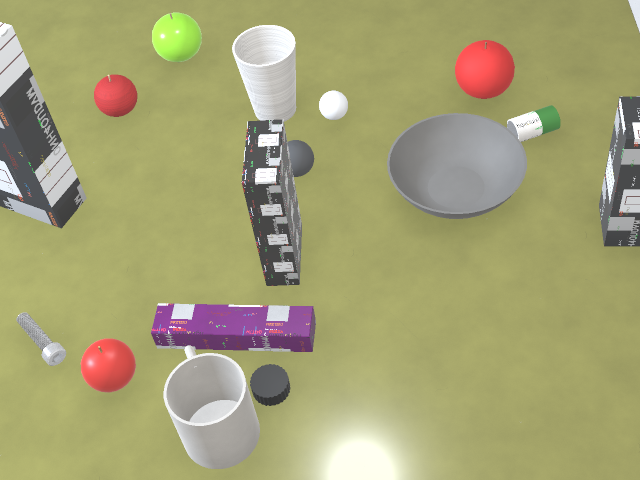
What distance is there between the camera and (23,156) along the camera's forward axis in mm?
1148

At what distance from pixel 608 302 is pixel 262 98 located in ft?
1.706

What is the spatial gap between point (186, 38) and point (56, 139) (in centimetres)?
29.6

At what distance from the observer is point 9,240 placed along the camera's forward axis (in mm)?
1245

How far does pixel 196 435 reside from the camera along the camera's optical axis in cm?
95.5

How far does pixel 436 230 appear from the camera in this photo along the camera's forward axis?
1.184 metres

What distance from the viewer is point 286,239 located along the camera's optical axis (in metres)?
1.085

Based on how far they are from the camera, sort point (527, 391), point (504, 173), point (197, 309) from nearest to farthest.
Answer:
point (527, 391) → point (197, 309) → point (504, 173)

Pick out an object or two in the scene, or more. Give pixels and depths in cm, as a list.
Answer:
- box [272,201]: 103.5 cm
- bowl [457,165]: 124.3 cm

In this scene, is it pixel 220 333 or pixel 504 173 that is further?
pixel 504 173

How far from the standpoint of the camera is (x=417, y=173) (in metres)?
1.234

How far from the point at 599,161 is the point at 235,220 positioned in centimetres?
47.1

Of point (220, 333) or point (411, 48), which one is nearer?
point (220, 333)

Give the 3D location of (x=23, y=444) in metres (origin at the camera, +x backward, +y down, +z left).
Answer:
(-1.053, 0.224, 0.324)

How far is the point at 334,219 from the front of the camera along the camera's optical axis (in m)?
1.212

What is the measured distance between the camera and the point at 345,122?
1320 millimetres

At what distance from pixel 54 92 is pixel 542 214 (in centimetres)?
73.1

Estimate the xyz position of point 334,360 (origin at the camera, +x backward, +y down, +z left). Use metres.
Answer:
(-1.081, 0.135, -0.016)
